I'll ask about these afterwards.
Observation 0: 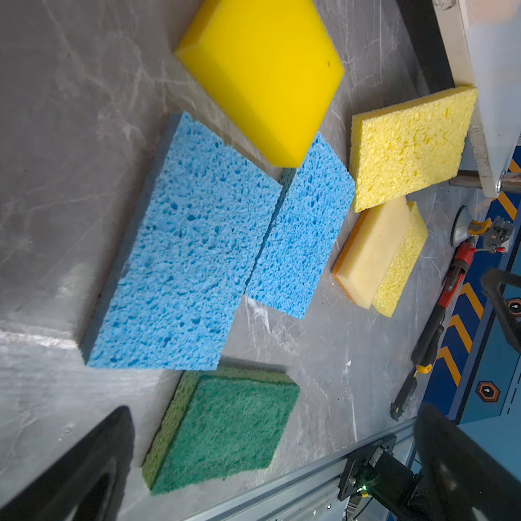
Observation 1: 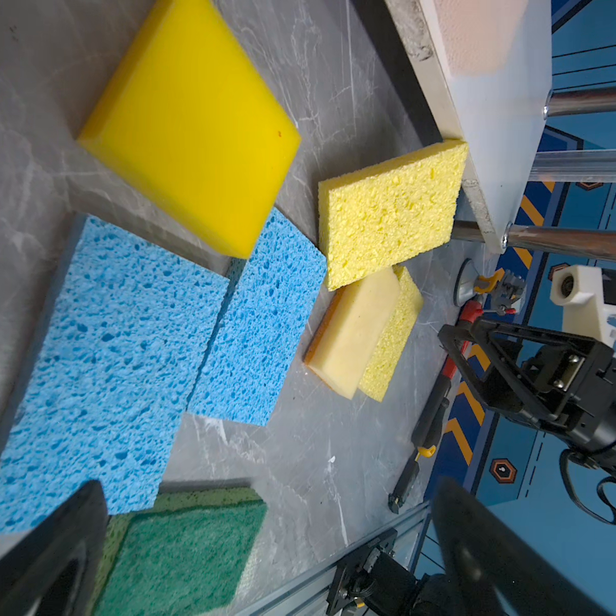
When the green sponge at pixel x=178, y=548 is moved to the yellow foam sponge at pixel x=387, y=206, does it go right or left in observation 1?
right

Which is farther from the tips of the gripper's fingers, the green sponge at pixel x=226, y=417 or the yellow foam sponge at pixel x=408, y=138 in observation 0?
yellow foam sponge

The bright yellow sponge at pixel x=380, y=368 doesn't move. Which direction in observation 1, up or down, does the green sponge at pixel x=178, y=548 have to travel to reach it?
up

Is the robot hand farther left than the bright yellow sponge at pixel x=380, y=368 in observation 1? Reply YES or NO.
YES

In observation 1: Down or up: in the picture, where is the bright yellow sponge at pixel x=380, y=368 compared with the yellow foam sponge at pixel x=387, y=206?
down

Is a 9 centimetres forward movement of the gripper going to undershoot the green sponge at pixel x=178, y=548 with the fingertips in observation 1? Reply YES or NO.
NO

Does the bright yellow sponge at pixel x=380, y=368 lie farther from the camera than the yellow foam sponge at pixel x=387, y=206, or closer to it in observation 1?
farther

